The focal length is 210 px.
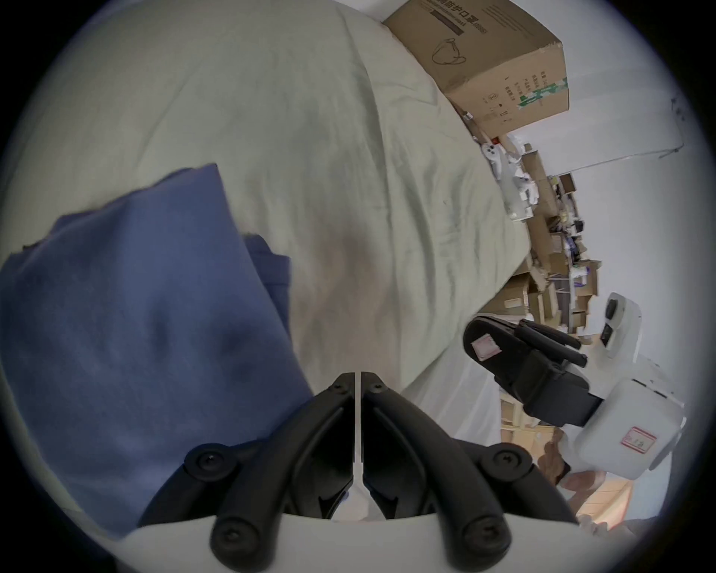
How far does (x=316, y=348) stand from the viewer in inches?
5.63

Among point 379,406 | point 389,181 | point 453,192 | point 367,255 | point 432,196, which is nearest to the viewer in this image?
point 379,406

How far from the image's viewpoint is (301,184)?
14.8 centimetres

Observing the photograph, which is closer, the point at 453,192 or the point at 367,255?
the point at 367,255

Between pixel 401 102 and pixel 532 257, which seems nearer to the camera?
pixel 401 102

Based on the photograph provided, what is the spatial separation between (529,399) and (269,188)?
23.6 cm

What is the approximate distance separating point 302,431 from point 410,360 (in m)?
0.159

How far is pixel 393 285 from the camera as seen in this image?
192mm

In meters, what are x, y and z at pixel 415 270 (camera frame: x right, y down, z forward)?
(0.059, -0.018, 0.212)

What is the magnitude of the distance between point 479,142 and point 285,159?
2.296 ft

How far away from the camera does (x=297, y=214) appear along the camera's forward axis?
144mm

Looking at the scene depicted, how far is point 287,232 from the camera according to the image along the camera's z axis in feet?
0.454

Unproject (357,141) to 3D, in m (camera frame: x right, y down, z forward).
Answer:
(0.000, -0.152, 0.188)

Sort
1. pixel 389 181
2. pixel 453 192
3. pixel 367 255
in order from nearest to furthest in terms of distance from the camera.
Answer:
pixel 367 255, pixel 389 181, pixel 453 192

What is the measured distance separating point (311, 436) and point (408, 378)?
0.161 m

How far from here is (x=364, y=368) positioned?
6.49 inches

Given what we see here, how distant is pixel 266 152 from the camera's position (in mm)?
133

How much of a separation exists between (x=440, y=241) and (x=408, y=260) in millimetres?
76

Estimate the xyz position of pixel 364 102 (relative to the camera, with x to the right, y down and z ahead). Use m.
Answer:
(0.008, -0.239, 0.205)

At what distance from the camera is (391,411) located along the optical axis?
70 millimetres

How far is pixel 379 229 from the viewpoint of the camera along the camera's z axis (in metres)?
0.189

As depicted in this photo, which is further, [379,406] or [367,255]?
[367,255]
